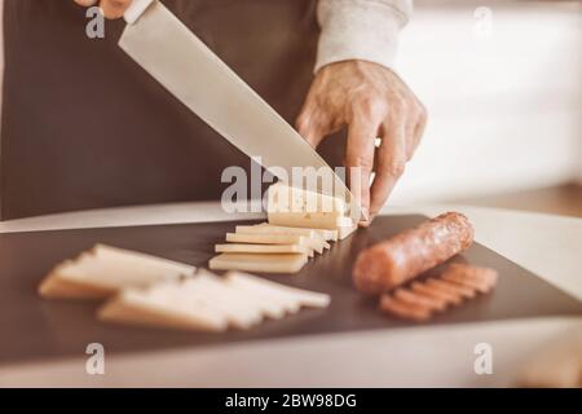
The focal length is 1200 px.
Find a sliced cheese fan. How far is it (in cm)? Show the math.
Pixel: (210, 302)
Edge pixels: (98, 312), (329, 296)
Size in pixels = sqrt((329 - 98)^2 + (312 - 296)^2) = 232 px
Real size: about 15.4 cm
Depth = focal length * real size / size in pixels = 1200 * 15.4 / 232 = 79.7 cm
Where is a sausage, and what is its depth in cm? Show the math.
Pixel: (411, 252)
Edge pixels: (355, 281), (470, 224)
Size in pixels = sqrt((470 - 355)^2 + (281 - 224)^2) = 128 px
Real size: about 9.3 cm
Depth = focal length * real size / size in pixels = 1200 * 9.3 / 128 = 87.2 cm
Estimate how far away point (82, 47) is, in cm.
109.1
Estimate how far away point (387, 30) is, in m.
1.131
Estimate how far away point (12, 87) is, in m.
1.073
